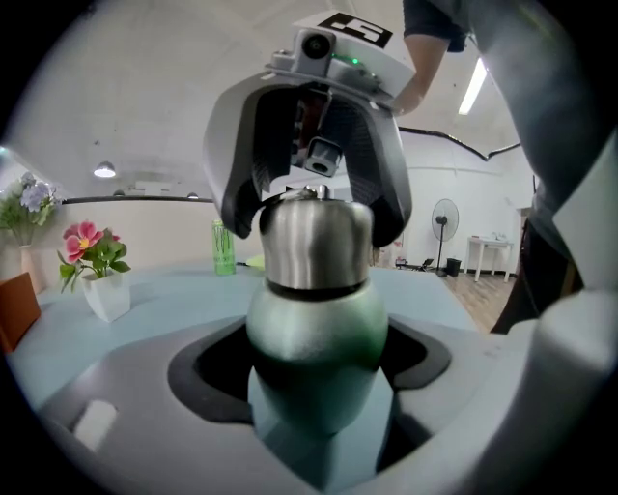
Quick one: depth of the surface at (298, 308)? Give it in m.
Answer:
0.065 m
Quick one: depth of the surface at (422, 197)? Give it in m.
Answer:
2.524 m
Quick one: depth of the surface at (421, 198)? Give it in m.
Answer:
2.539 m
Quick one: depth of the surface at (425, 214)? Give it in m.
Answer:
2.553 m
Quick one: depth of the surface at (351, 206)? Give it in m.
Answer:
0.062 m
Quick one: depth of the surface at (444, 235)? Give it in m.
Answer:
2.296 m
